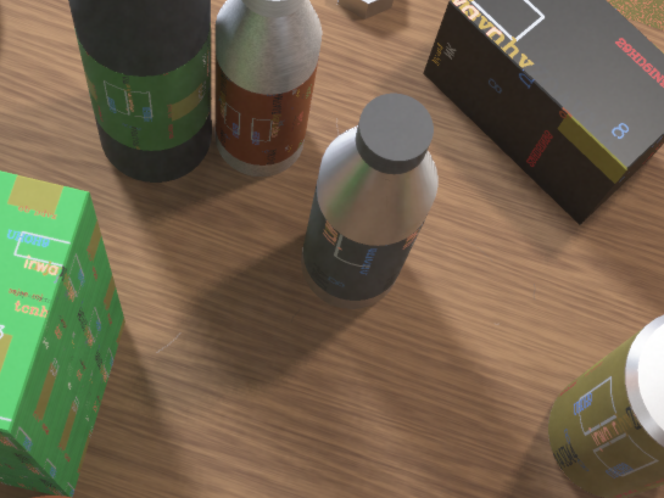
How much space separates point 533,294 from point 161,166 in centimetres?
21.0

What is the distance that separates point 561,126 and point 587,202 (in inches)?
2.04

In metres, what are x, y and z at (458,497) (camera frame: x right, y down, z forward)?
(0.064, 0.125, 0.541)

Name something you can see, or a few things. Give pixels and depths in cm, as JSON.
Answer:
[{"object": "box", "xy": [558, 79], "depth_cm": 54.3}, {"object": "can", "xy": [663, 406], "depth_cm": 44.0}]

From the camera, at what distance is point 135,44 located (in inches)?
17.84

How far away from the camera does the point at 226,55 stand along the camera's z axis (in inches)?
19.29

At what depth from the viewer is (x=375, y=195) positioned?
0.450 metres

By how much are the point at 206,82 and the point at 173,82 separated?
34 millimetres

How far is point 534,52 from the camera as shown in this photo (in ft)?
1.795

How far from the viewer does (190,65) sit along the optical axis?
48.6cm

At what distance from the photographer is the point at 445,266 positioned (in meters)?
0.584

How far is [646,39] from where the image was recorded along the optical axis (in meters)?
0.557

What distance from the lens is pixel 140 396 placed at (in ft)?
1.782

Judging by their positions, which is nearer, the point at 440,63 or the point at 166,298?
the point at 166,298

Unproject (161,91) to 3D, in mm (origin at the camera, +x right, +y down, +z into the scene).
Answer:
(-77, -71, 492)

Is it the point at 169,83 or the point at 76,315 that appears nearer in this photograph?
the point at 76,315

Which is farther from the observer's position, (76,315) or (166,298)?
(166,298)

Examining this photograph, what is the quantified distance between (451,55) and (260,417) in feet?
0.720
